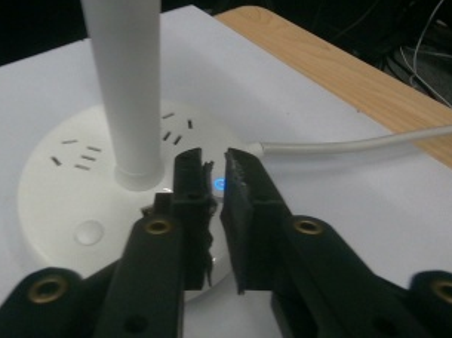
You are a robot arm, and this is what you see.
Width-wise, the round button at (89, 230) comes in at 1.2 centimeters.
